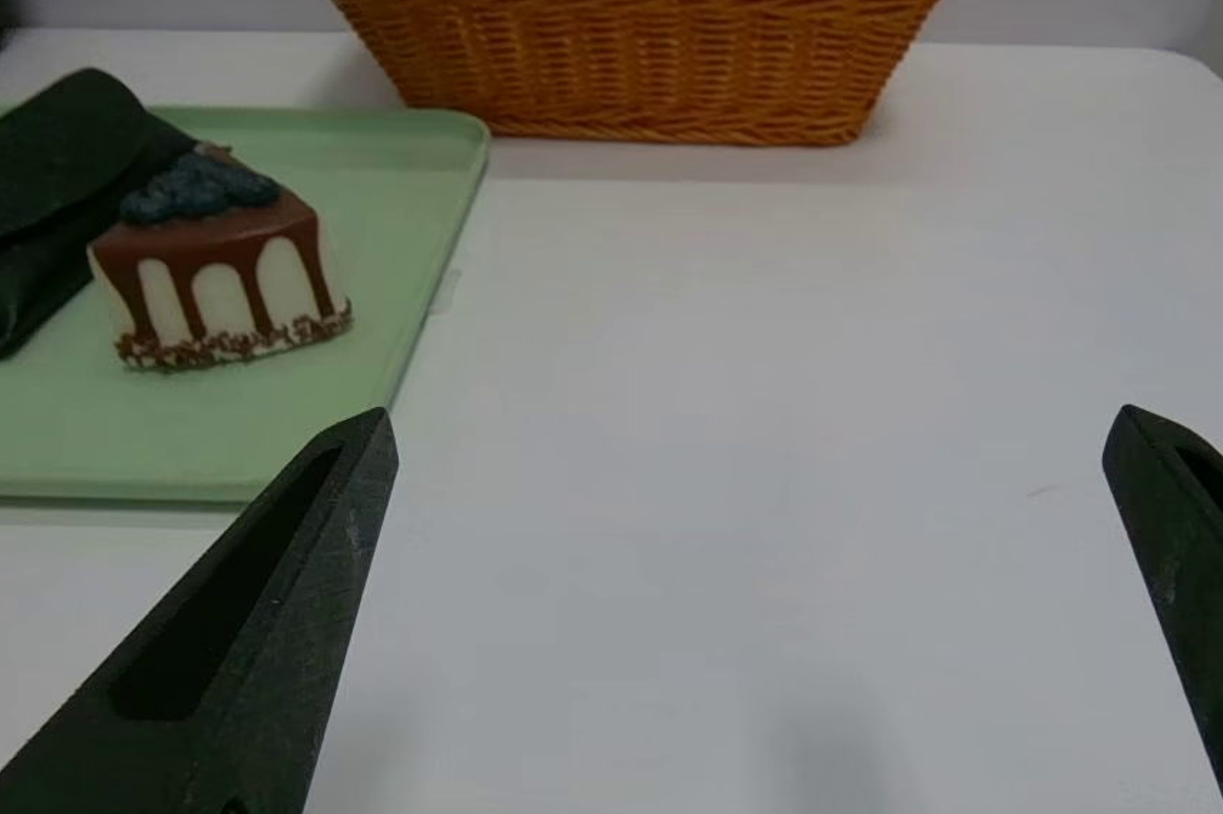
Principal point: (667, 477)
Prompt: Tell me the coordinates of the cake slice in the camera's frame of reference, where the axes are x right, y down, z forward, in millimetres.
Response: (-142, -67, 289)

